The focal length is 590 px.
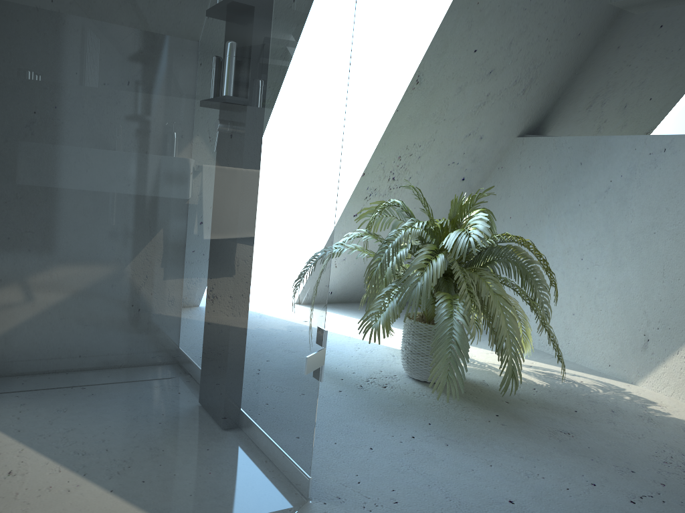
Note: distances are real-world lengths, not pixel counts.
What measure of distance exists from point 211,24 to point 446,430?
5.46 feet

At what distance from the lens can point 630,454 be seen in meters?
2.09

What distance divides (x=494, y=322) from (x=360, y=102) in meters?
1.65

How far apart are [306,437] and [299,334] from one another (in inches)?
11.9

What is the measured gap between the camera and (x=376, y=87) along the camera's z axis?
326 cm

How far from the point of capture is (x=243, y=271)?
3.70 ft

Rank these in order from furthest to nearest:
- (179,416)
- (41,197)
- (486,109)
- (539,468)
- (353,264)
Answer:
(353,264) > (486,109) > (539,468) > (179,416) > (41,197)

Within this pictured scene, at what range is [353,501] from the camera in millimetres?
1597

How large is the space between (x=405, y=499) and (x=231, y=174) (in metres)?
1.07

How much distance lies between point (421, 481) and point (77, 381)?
1227 millimetres

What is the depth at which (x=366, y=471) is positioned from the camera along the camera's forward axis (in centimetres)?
177

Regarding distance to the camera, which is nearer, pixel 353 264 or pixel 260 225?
pixel 260 225

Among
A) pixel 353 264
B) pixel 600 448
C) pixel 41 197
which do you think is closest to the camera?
pixel 41 197

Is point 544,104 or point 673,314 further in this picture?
point 544,104

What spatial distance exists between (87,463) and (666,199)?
2808 millimetres

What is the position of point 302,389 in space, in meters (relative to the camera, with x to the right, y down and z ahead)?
(-0.10, 0.32, 1.44)

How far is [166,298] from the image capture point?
0.93 m

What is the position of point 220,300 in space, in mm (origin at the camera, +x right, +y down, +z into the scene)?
(-221, 79, 1072)

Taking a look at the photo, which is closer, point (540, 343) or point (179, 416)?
point (179, 416)

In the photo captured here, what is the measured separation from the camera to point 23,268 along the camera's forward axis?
692mm

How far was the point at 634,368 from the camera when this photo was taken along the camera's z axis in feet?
9.65

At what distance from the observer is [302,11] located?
3.92 feet

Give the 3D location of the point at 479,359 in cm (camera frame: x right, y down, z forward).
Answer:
(72, 54, 311)
